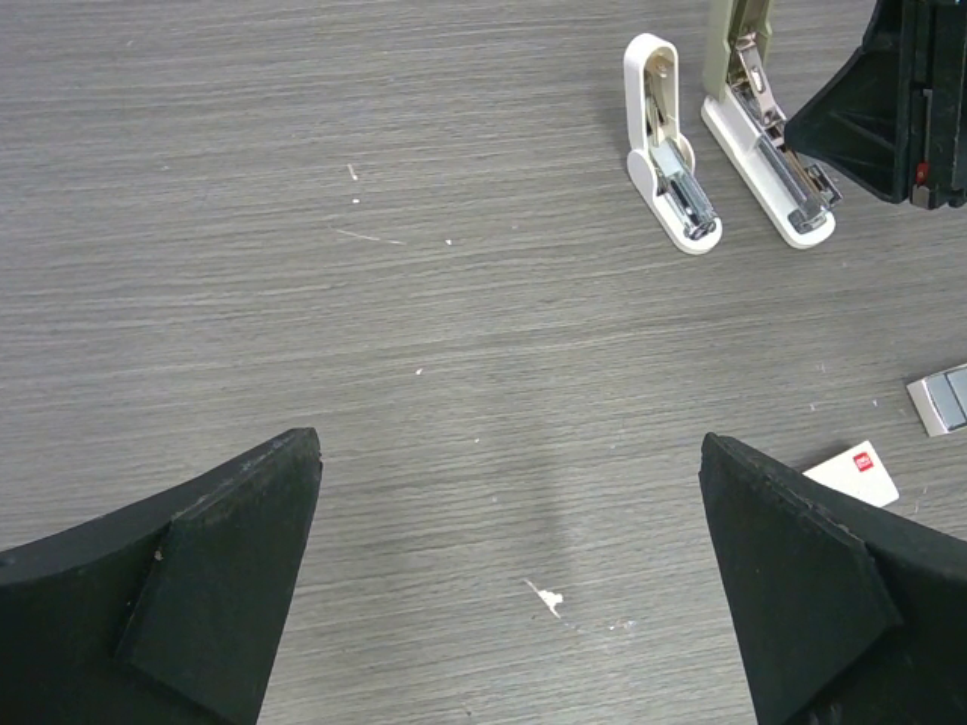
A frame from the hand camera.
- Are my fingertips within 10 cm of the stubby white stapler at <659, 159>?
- No
